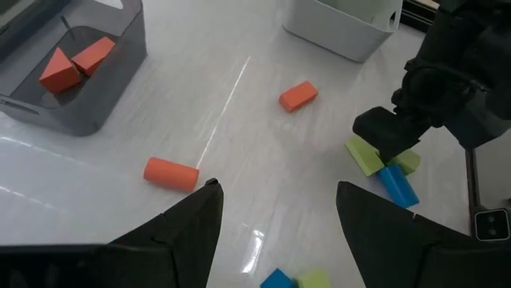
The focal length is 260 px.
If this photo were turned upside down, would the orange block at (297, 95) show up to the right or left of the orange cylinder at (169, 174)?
left
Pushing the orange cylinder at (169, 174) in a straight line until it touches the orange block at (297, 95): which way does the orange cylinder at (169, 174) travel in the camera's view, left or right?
right
